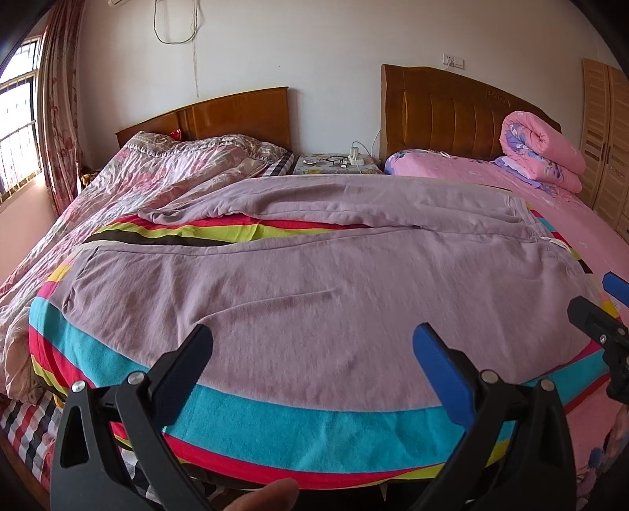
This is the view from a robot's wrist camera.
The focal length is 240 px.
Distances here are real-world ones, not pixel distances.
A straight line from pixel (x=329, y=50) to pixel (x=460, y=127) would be 98.4cm long.
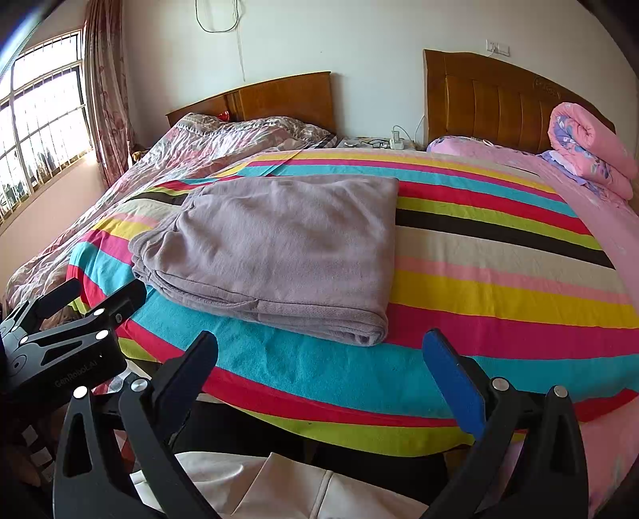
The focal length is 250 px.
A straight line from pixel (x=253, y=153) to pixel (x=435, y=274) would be 118.7cm long.
